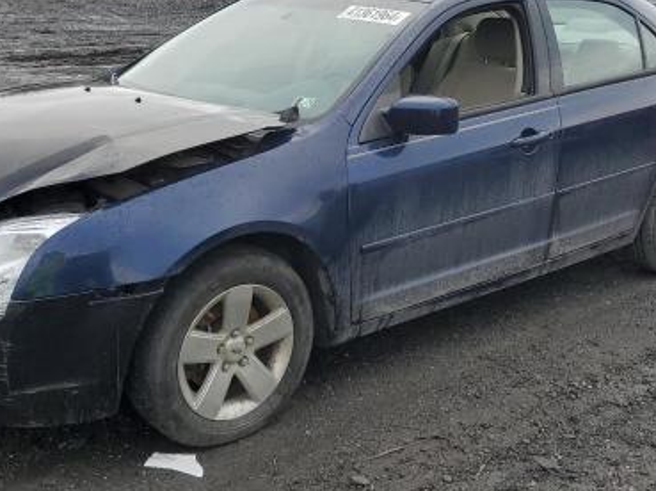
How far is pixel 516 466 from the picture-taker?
330 cm

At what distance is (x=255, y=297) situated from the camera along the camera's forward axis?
3.29 metres

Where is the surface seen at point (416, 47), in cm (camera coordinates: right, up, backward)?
(37, 84, -385)

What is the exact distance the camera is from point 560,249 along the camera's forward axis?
448 centimetres

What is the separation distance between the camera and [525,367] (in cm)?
408

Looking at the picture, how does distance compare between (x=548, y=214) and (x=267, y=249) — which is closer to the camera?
(x=267, y=249)

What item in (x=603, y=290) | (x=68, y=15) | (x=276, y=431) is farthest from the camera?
(x=68, y=15)

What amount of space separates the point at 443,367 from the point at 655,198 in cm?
172

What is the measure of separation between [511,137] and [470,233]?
18.6 inches

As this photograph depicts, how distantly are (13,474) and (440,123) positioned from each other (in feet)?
6.50

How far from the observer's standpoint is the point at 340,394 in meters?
3.79

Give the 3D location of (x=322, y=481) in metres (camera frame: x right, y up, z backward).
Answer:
(-0.02, -0.80, -3.17)

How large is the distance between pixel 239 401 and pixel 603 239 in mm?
2277

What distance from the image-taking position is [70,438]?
3331mm

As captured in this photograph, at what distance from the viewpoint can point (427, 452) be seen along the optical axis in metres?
3.37

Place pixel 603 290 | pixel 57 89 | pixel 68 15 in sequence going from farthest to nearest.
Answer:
pixel 68 15, pixel 603 290, pixel 57 89

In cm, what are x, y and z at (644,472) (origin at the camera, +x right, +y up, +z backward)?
(111, -79, -330)

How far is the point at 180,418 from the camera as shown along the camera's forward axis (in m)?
3.18

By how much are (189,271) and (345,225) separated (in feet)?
2.25

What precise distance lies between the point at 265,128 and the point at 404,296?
0.94 m

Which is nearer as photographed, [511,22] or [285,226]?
[285,226]

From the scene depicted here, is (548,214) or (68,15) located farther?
(68,15)

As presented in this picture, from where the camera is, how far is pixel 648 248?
5.07 meters
